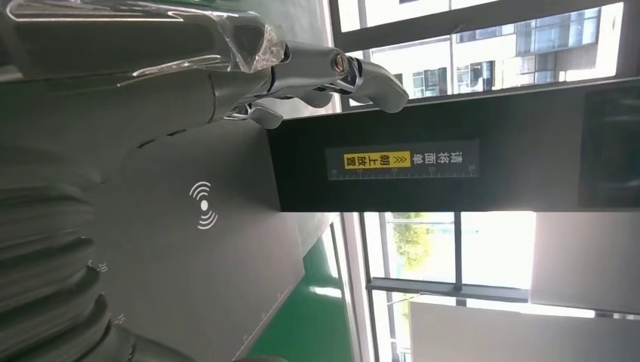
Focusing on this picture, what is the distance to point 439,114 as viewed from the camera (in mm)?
360

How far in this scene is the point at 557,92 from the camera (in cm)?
31.7

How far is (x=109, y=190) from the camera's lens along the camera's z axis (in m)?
0.25

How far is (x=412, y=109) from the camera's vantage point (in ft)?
1.21
